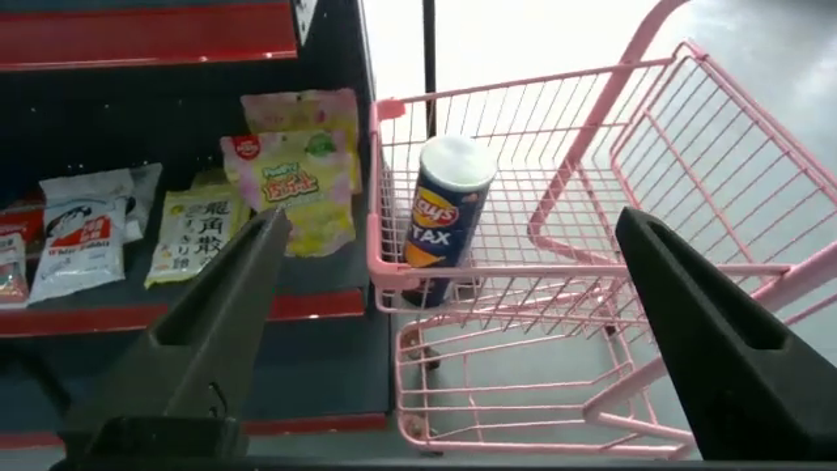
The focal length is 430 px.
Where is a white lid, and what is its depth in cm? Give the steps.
Pixel: (458, 162)
Edges: (424, 146), (490, 179)
Apparent size = sqrt((490 - 424)**2 + (179 - 146)**2) = 74 px
True size ~ 6.5 cm
Distance from the camera = focal length * true size / apparent size = 430 * 6.5 / 74 = 37.8 cm
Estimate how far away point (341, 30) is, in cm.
64.5
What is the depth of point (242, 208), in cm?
74.1
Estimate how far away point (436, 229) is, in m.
0.412
